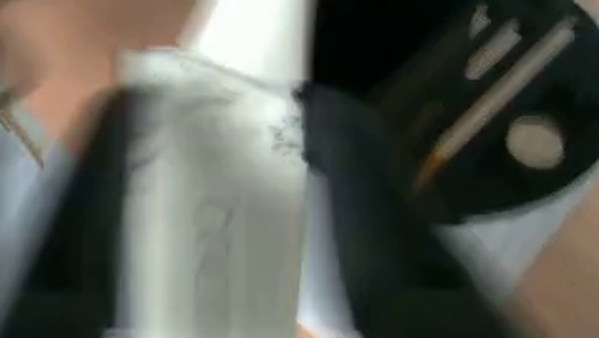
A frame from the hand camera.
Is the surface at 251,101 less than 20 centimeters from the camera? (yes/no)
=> yes
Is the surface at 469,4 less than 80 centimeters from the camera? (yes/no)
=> yes
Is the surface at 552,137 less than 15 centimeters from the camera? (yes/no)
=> no
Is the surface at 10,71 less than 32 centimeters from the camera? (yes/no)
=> no
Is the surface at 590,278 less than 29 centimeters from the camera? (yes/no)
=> no
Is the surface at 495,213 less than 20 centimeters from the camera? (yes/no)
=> no
